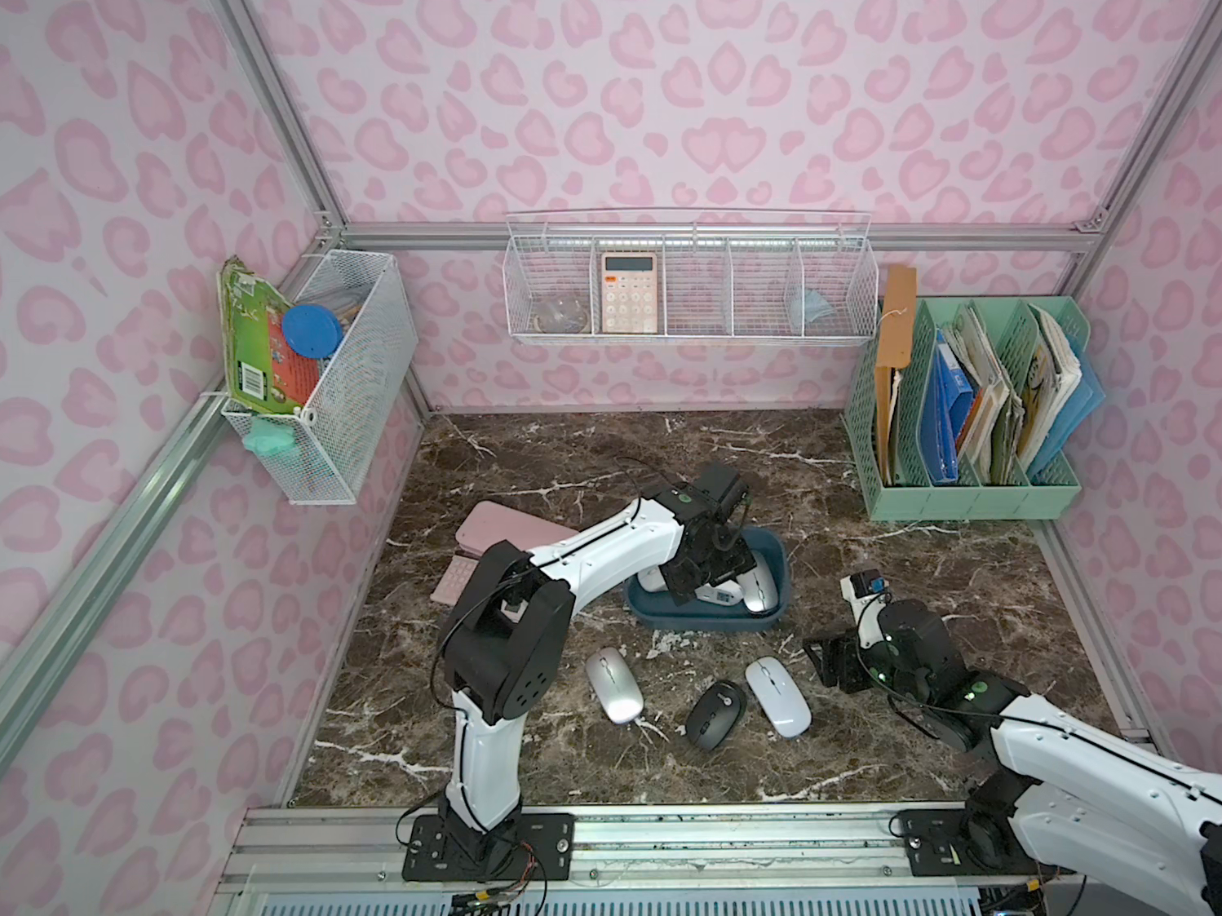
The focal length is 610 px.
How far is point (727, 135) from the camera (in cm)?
88.1
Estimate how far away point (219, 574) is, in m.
0.748
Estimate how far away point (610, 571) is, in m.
0.572
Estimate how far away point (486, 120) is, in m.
0.858
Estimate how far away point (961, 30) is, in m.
0.783
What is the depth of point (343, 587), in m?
0.998
